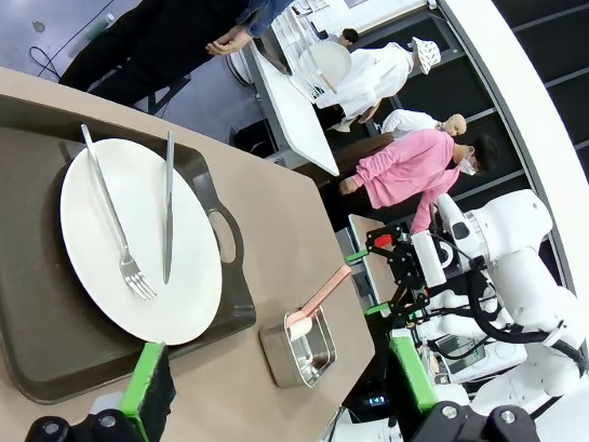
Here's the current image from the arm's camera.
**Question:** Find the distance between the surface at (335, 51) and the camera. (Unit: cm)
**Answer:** Approx. 174.0 centimetres

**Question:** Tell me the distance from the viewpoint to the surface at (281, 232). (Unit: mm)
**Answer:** Approx. 854 millimetres

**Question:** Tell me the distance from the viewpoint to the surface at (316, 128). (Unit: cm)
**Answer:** Approx. 168.1 centimetres

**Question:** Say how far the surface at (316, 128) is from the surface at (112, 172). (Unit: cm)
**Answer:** Approx. 134.1 centimetres

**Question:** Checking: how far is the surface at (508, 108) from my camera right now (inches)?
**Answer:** Approx. 157.1 inches

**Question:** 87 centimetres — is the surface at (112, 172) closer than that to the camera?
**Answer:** Yes

